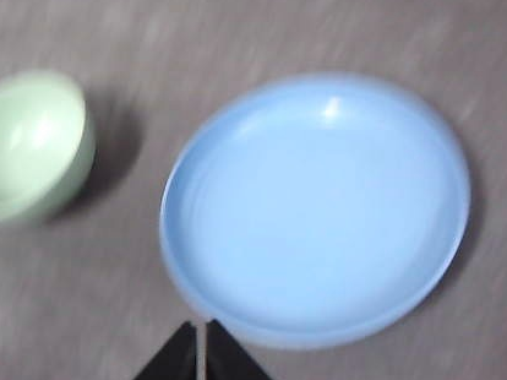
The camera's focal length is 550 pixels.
Bucketing x into two bins where bin 0 is the right half, which does the green bowl near column 17, row 147 fall in, column 1 or column 0?

column 1

If the green bowl near column 17, row 147 were slid straight up to the top edge of the photo, would it still be in the right half?

no

